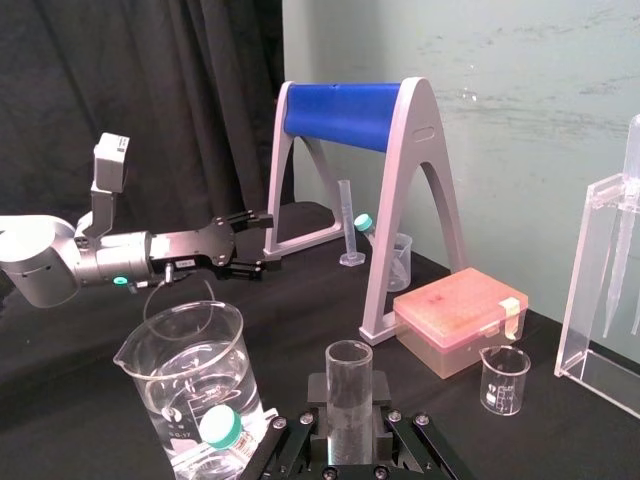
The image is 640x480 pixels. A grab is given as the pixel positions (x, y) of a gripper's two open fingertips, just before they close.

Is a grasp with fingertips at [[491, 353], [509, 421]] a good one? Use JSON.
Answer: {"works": true}

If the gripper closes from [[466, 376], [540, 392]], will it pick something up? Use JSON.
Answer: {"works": true}

